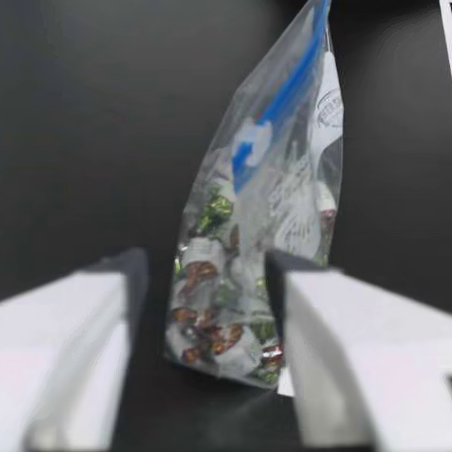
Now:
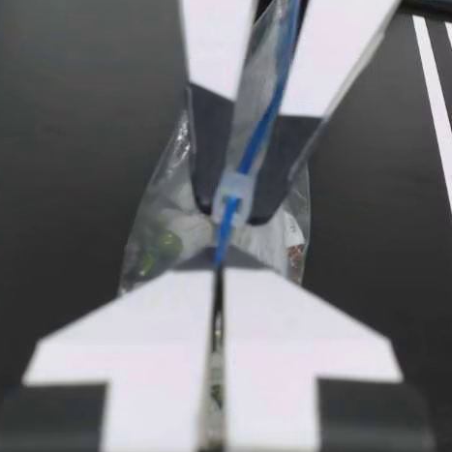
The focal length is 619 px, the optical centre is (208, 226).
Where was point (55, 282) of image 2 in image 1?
[119, 239]
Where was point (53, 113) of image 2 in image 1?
[114, 96]
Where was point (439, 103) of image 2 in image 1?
out of view
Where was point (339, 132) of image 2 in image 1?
[369, 119]
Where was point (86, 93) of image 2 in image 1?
[143, 79]
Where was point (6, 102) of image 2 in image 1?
[72, 84]
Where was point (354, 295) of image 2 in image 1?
[380, 262]
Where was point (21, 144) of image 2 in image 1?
[87, 122]
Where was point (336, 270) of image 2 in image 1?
[364, 240]
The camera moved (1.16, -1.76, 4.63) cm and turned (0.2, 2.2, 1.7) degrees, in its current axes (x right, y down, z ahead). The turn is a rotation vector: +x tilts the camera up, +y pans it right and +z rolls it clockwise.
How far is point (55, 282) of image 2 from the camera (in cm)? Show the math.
In image 1: (119, 239)
Lens distortion: small
Without the rotation = (119, 239) rotated by (-0.2, -2.2, -1.7) degrees = (95, 244)
Parallax in x = 95 − 55 = 40 px
Pixels from centre = 95 − 208 = -113 px
Depth = (focal length × move right − pixels from centre × move ahead) / parallax = (619 × 1.16 − (-113) × 4.63) / 40 = (718.04 − (-523.19)) / 40 = 1241.23 / 40 = 31.0 cm
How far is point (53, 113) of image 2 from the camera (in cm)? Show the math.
In image 1: (114, 96)
Lens distortion: small
Without the rotation = (114, 96) rotated by (-0.2, -2.2, -1.7) degrees = (86, 101)
Parallax in x = 86 − 53 = 33 px
Pixels from centre = 86 − 208 = -122 px
Depth = (focal length × move right − pixels from centre × move ahead) / parallax = (619 × 1.16 − (-122) × 4.63) / 33 = (718.04 − (-564.86)) / 33 = 1282.9 / 33 = 38.9 cm
